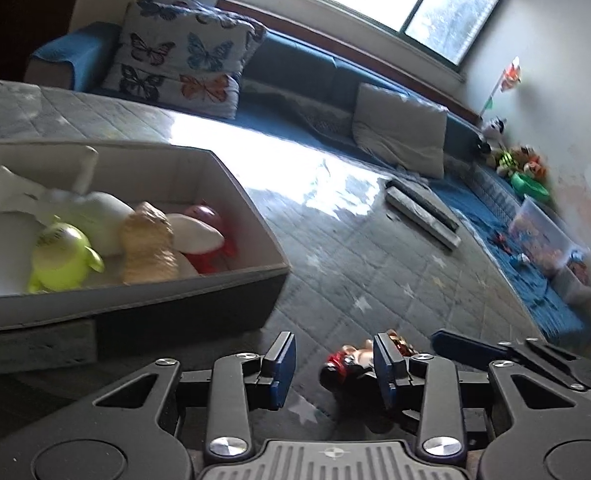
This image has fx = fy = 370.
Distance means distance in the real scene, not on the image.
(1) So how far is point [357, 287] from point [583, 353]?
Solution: A string stretched from point [357, 287] to point [583, 353] would measure 6.2 ft.
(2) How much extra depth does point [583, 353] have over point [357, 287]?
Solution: Point [583, 353] sits deeper in the scene than point [357, 287], by 3.5 ft.
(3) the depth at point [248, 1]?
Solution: From where the picture was taken, point [248, 1] is about 6.9 ft away.
